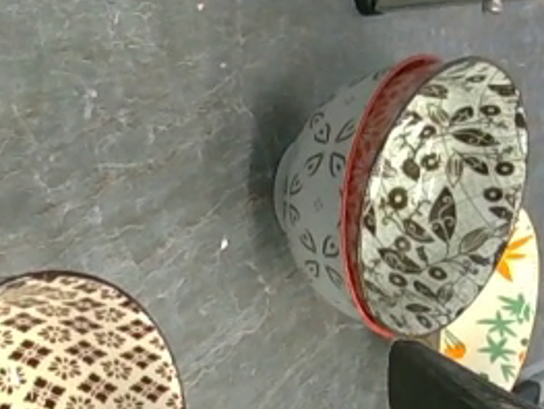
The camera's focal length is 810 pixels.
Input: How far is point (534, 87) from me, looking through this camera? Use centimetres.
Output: Approximately 61 cm.
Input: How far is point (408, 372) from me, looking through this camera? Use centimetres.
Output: Approximately 14 cm.
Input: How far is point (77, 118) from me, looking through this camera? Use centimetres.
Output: Approximately 27 cm.
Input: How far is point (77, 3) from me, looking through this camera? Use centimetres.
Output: Approximately 26 cm.
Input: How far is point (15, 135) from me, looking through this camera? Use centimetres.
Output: Approximately 25 cm.
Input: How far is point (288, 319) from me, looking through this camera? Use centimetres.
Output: Approximately 39 cm.
